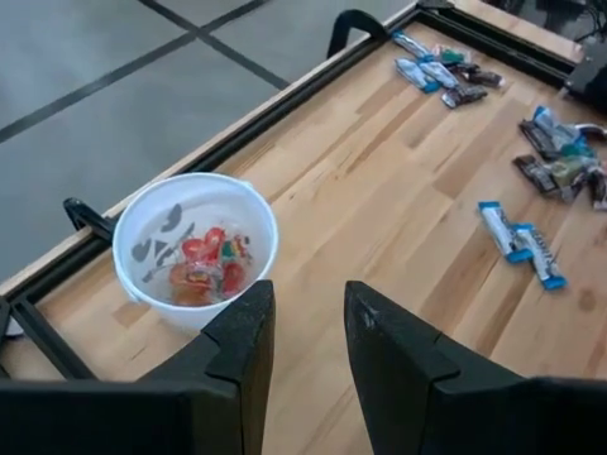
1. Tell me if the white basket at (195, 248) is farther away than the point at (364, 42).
no
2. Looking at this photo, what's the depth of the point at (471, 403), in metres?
around 0.053m
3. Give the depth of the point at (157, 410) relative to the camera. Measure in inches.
around 1.3in
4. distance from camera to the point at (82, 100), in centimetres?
around 182.5cm
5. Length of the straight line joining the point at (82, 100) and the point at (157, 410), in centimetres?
around 214.4cm
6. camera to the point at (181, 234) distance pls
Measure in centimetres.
around 45.1cm
